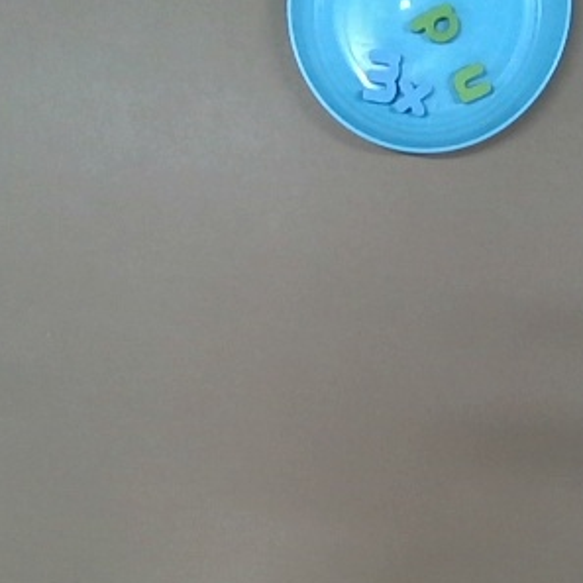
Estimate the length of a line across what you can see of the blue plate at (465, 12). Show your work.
Actual span ≈ 19.9 cm
Opposite edges: (287, 12), (572, 12)
Span in the image = 572 - 287 = 285 px
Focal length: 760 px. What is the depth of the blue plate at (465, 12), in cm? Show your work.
Depth = focal length * actual span / span in the image = 760 * 19.9 / 285 = 53.1 cm
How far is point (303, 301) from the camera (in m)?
0.602
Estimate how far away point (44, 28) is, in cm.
57.1
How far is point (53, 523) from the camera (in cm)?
65.1
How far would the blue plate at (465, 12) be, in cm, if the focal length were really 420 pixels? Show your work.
Depth = focal length * actual span / span in the image = 420 * 19.9 / 285 = 29.3 cm
